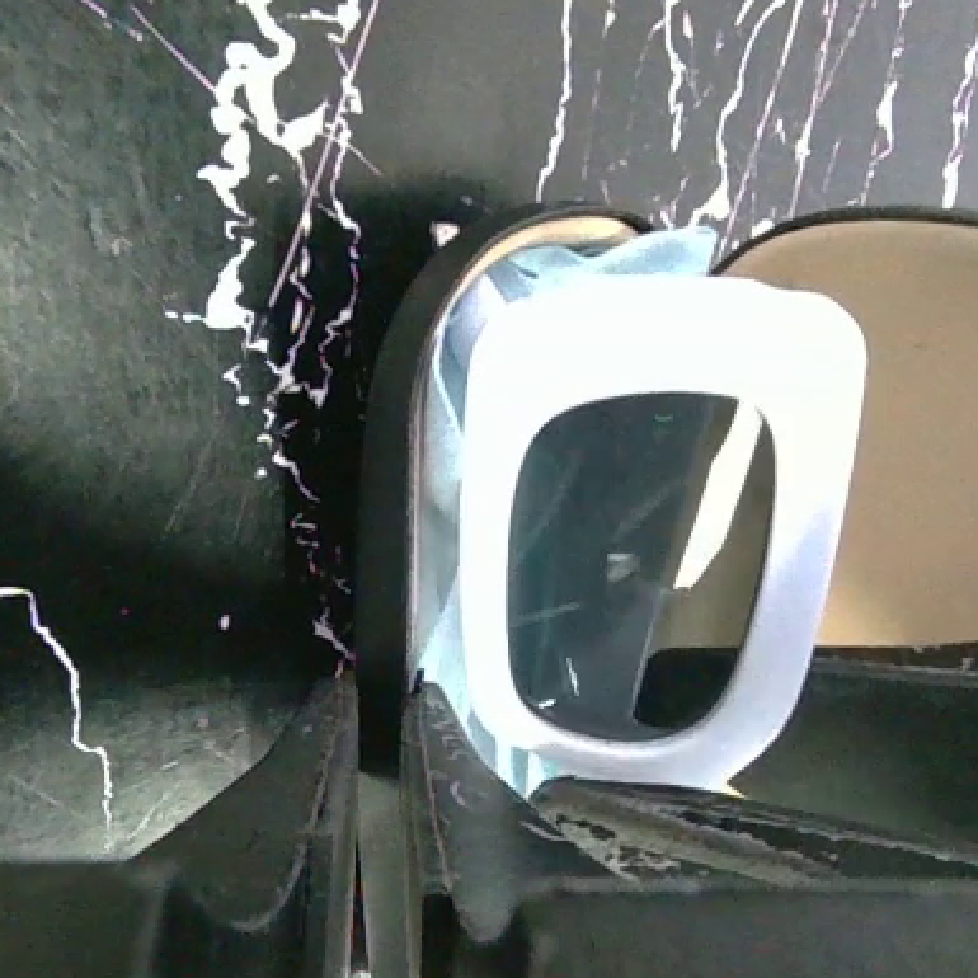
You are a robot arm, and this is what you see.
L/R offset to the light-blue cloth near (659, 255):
right 3.8 centimeters
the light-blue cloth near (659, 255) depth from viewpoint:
13.2 centimeters
